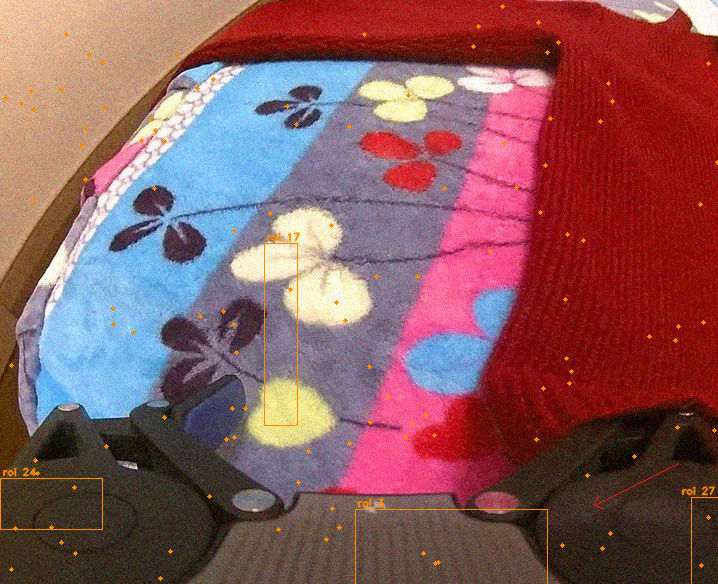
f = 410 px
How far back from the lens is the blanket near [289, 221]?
Maybe 220mm.
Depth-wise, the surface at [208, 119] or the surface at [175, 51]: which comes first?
The surface at [208, 119] is closer.
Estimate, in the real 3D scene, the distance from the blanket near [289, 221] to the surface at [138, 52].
Estimated: 1232mm.
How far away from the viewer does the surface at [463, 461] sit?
It's about 160mm away.
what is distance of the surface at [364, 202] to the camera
About 223mm.
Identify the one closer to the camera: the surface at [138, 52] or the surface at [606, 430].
The surface at [606, 430], I think.
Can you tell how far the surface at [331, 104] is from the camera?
Somewhere near 272mm.
